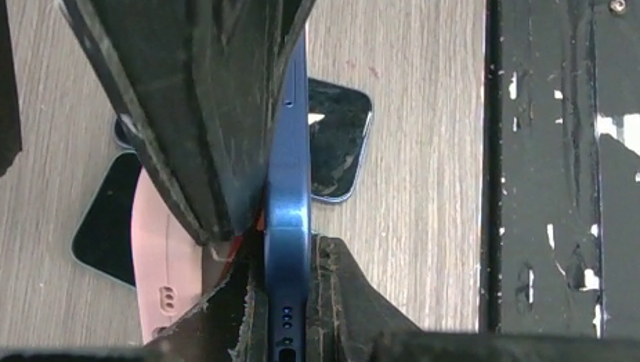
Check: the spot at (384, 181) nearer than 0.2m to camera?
nope
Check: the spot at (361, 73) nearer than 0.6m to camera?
yep
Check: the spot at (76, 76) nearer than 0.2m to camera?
nope
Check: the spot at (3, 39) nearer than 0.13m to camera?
yep
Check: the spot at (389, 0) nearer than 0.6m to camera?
yep
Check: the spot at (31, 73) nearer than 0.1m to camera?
nope
